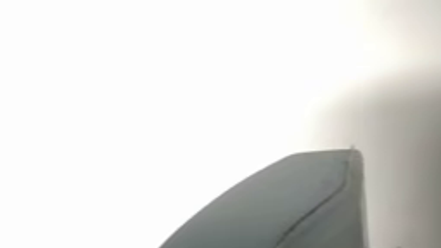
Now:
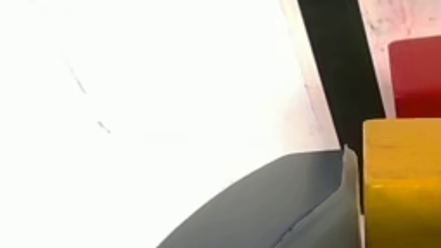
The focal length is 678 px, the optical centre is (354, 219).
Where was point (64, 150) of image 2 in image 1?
out of view
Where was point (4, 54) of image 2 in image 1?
out of view
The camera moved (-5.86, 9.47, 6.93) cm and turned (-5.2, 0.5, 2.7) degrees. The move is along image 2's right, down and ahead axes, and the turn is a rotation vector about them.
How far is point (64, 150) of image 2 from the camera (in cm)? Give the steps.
In image 1: out of view, so can't triangulate
Depth ≈ 23.6 cm
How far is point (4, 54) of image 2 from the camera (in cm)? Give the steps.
In image 1: out of view, so can't triangulate
Depth ≈ 21.6 cm
